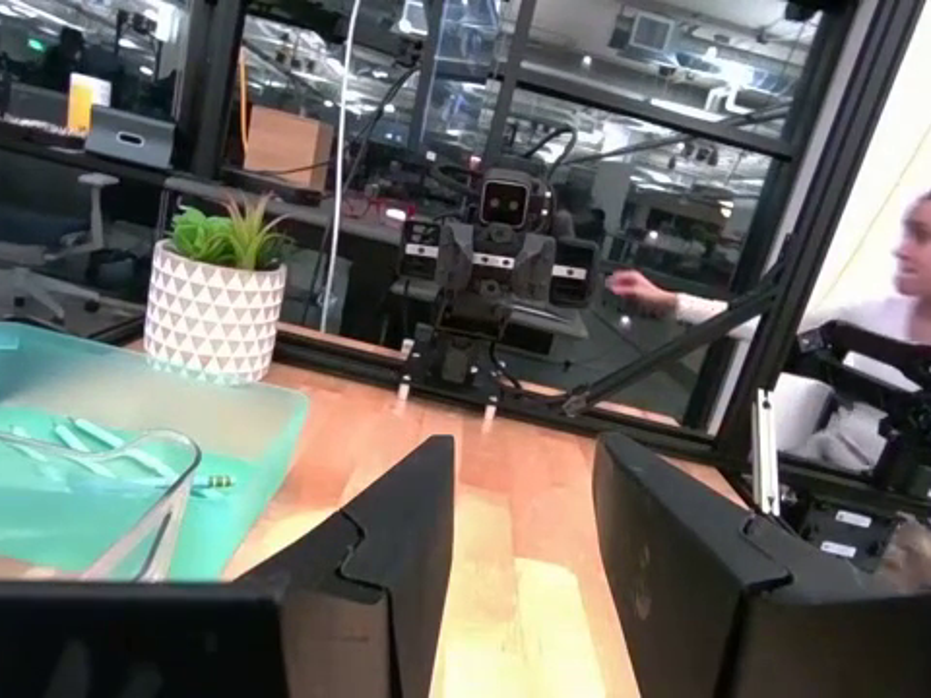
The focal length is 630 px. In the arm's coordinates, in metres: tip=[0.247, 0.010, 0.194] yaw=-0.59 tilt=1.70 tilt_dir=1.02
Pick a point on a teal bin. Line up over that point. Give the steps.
Teal bin: at (22, 444)
Going straight down, the gripper lands: below the picture
Error right in the picture ≈ -0.215 m
Error up in the picture ≈ 0.195 m
Picture right, in the arm's axes = (cos(yaw), sin(yaw)) = (cos(-0.59), sin(-0.59)) = (0.831, -0.556)
Picture up, in the arm's axes = (-sin(yaw), cos(yaw)) = (0.556, 0.831)
Move = error right · picture right + error up · picture up = -0.215 · (0.831, -0.556) + 0.195 · (0.556, 0.831) = (-0.070, 0.282) m
Target = tip + move = (0.247, 0.010) + (-0.070, 0.282) = (0.177, 0.292) m
Distance to move = √((-0.070)² + 0.282²) = 0.291 m
Lined up to begin with (within 0.02 m)? 0.291 ≥ 0.02, so no
